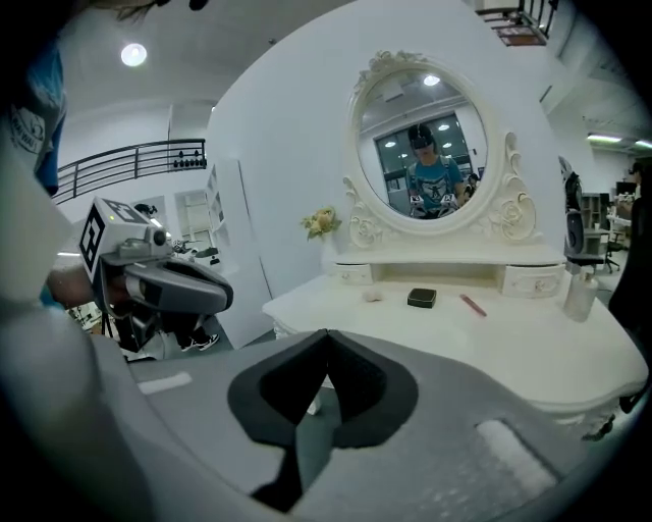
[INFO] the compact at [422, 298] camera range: 33.5 cm
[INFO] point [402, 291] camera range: 42.9 cm
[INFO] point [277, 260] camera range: 126.4 cm
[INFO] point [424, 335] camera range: 24.4 cm
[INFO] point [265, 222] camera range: 124.1 cm
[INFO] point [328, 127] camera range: 59.1 cm
